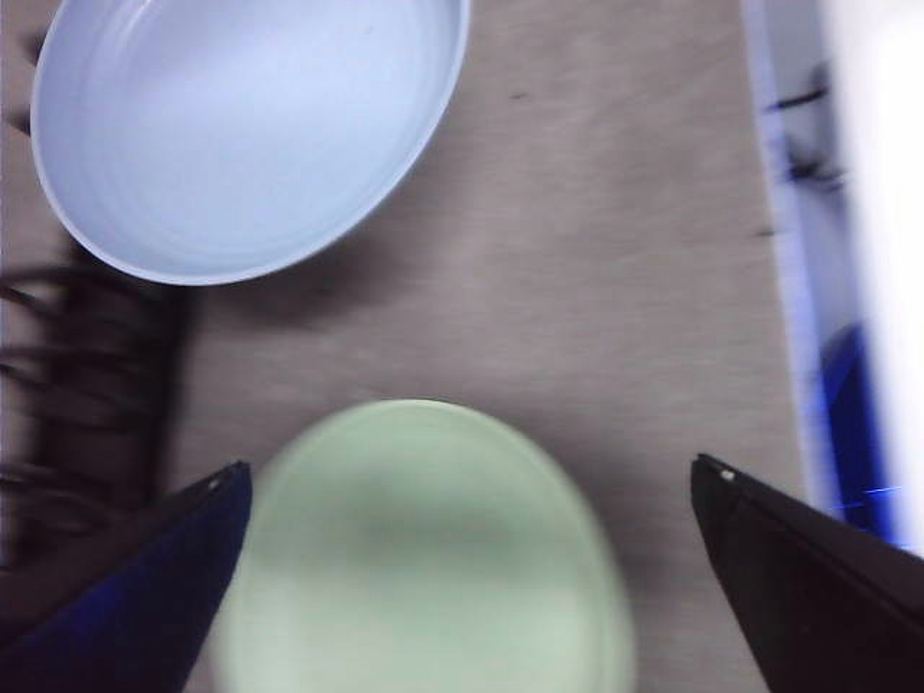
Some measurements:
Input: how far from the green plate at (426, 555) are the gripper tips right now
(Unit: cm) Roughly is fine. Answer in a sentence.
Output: Measured from the fingertips, the green plate at (426, 555) is 21 cm away.
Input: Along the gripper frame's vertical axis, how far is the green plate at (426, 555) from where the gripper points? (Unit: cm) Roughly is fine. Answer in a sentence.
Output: For the arm to point straight at the green plate at (426, 555), its up/down shift in the tool frame is 14 cm down.
